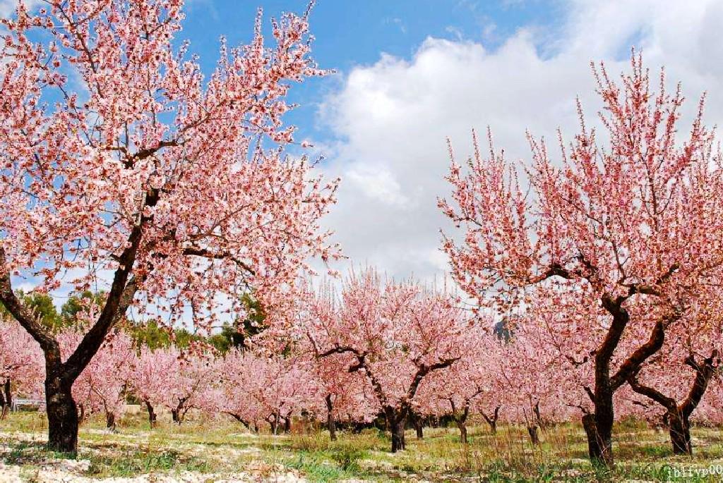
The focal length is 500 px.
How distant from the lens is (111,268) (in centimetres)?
1051

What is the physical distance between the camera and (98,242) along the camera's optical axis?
1055 centimetres

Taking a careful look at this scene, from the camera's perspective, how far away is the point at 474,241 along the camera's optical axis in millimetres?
11641

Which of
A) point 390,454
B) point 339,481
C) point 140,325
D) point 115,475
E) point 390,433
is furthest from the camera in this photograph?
point 390,433

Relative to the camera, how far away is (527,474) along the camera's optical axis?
404 inches

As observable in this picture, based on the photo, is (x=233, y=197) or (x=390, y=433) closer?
(x=233, y=197)

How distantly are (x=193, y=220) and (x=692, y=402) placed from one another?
14905 mm

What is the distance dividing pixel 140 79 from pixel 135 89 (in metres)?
0.76

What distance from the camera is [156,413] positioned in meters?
47.8

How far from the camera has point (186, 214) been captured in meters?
10.2

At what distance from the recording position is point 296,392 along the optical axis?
119ft

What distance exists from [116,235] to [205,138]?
301 centimetres

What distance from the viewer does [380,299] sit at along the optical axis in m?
23.4

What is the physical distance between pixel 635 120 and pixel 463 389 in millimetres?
26028

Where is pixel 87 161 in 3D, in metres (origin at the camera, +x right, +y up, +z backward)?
(-4.36, 1.27, -7.93)

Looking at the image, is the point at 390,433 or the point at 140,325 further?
the point at 390,433

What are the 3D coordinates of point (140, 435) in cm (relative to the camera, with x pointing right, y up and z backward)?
(-925, -814, -2092)

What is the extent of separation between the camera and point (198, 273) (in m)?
11.5

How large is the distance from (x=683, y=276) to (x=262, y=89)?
9407 millimetres

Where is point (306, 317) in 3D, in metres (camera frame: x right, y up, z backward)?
(-2.58, -3.56, -23.27)

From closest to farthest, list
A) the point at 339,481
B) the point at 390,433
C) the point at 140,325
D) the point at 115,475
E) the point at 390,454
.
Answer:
1. the point at 115,475
2. the point at 339,481
3. the point at 140,325
4. the point at 390,454
5. the point at 390,433

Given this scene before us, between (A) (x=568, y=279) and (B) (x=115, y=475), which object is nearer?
(B) (x=115, y=475)

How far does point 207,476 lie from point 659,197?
436 inches
